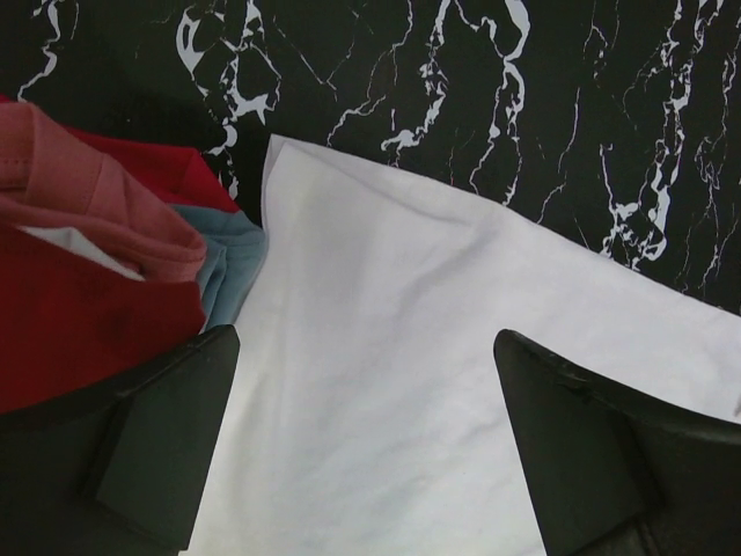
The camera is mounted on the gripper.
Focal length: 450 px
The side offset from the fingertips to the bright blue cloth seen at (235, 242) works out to 0.06 m to the left.
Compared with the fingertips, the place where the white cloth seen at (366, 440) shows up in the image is lower.
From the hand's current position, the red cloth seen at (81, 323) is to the left.
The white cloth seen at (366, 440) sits 0.13 m from the gripper's fingertips.
